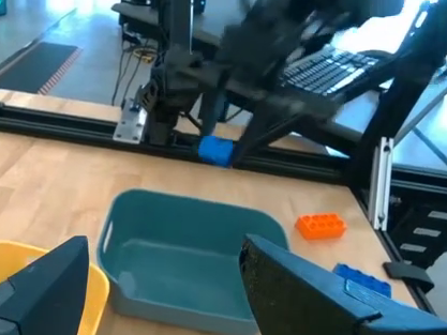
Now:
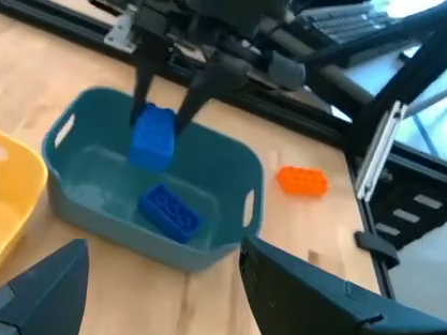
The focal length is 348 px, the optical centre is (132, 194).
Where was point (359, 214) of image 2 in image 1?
[381, 245]
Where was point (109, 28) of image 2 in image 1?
[114, 125]
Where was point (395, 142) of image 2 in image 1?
[393, 169]
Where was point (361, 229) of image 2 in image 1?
[387, 259]
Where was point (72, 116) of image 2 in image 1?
[111, 222]
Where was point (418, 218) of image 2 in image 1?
[439, 232]
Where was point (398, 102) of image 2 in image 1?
[384, 137]
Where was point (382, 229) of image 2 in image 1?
[407, 249]
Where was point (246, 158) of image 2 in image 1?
[266, 224]
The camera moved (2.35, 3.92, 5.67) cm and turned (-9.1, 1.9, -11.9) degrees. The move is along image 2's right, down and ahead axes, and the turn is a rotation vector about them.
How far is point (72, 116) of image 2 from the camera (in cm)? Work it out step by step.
Same point in image 1: (111, 222)
Lens distortion: small
With the camera's turn undone = (111, 222) rotated by (9.1, -1.9, 11.9) degrees = (100, 161)
Disparity in y = 161 - 116 = 45 px
Pixels from centre = 161 - 194 = -33 px
Depth = (focal length · move down - pixels from centre · move ahead) / disparity = (348 · 3.92 - (-33) · 5.67) / 45 = (1364.16 - (-187.11)) / 45 = 1551.27 / 45 = 34.5 cm
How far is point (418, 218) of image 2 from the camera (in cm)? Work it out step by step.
Same point in image 1: (439, 232)
Lens distortion: too large to triangulate
Estimated depth ≈ 62.9 cm
